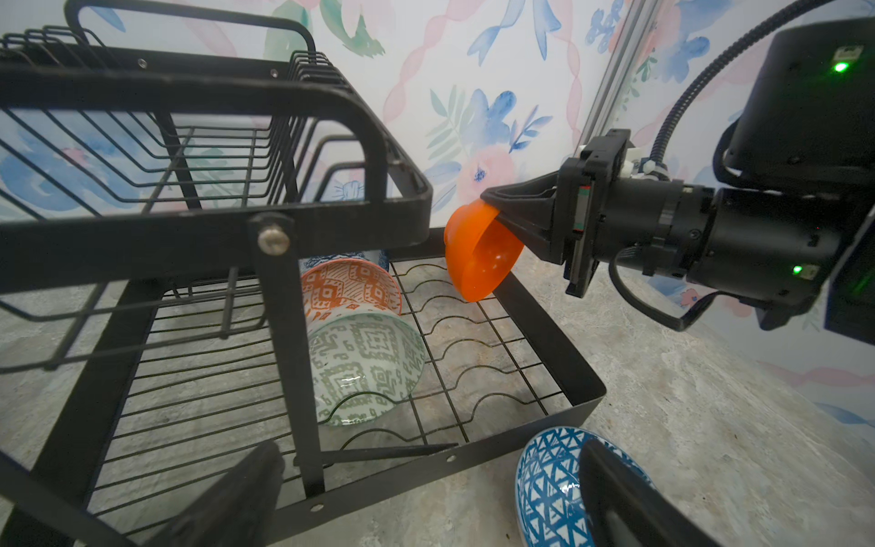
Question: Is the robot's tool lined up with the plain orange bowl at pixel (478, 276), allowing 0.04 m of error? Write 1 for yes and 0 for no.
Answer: 0

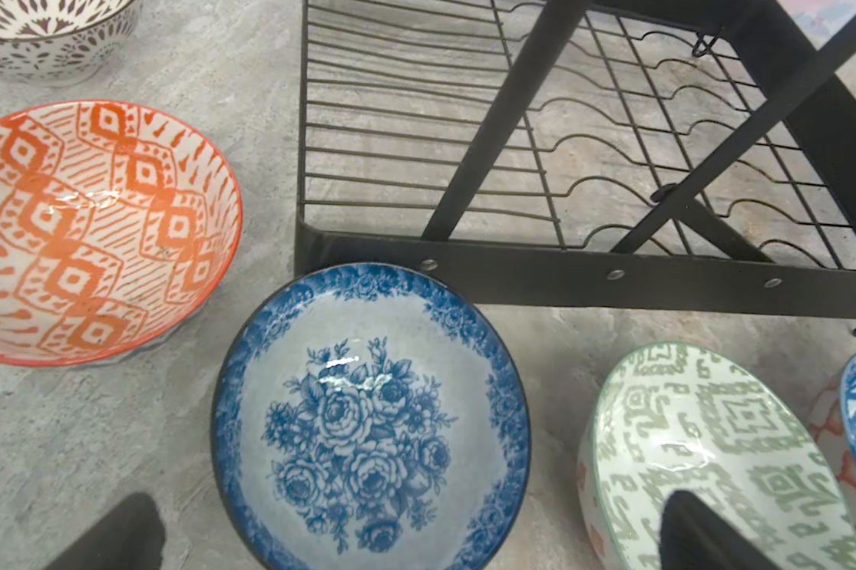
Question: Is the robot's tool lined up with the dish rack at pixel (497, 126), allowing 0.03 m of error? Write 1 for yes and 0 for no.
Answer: 0

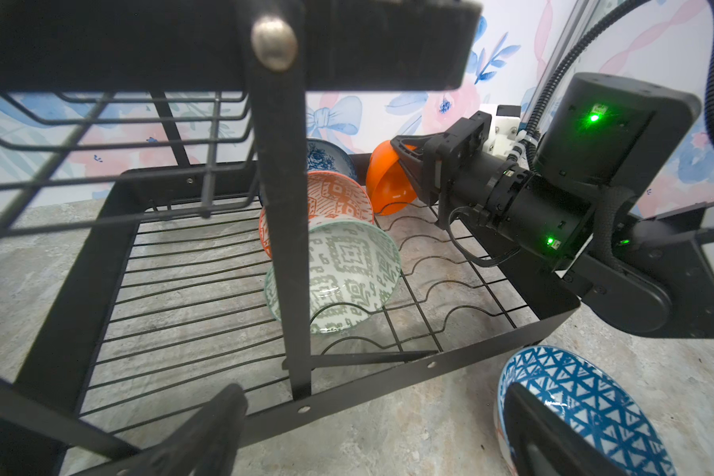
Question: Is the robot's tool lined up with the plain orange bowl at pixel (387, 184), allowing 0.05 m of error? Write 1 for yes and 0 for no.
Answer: 1

